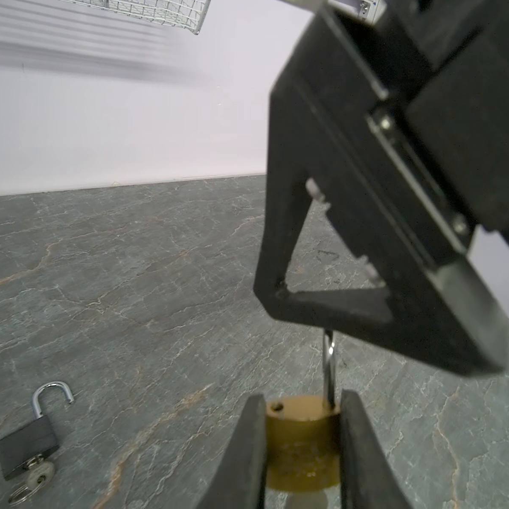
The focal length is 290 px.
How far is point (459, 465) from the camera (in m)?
0.30
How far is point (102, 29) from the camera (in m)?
0.43
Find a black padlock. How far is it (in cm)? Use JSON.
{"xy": [31, 442], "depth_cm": 22.4}
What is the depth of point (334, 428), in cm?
8.3
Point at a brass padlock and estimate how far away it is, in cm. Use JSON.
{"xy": [304, 417], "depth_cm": 8.0}
